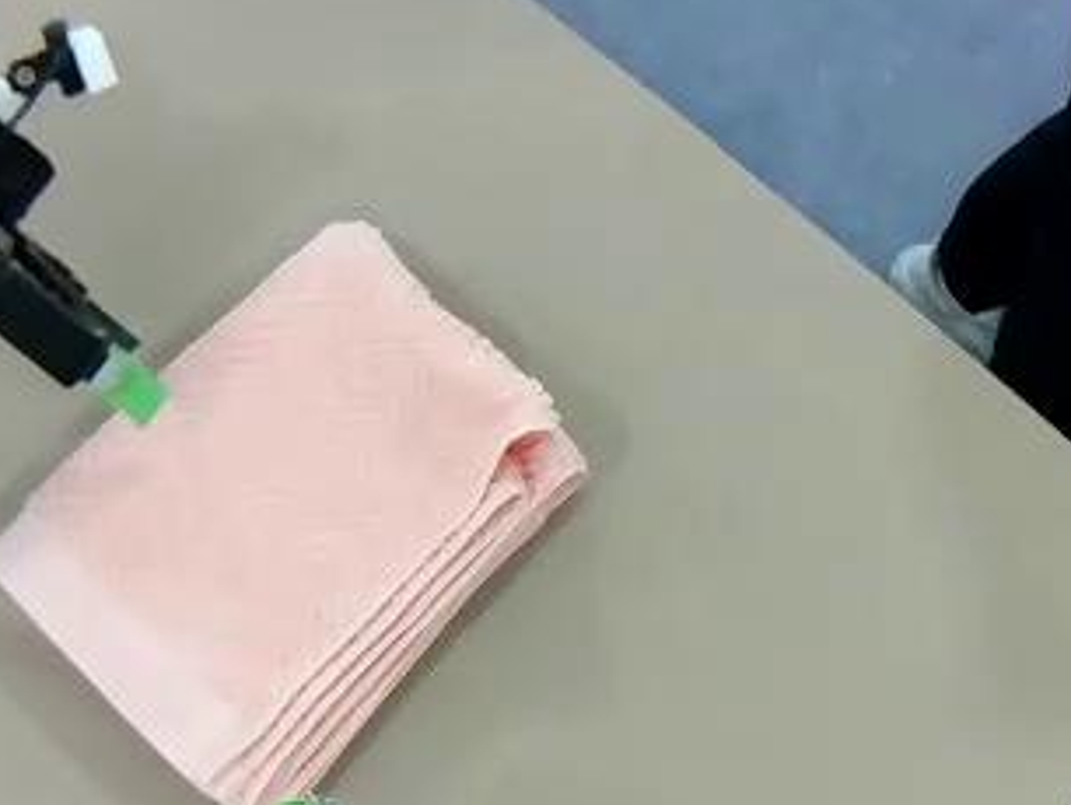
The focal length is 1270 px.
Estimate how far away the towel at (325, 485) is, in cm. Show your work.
True size ≈ 25.7 cm
Edges: (108, 703), (477, 334)
Size in pixels = √((477 − 108)² + (703 − 334)²) = 522 px
Distance = focal length × true size / size in pixels = 1270 × 25.7 / 522 = 62.5 cm
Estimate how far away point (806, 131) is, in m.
1.749
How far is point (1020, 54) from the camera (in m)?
1.821
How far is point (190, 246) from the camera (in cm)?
68.6
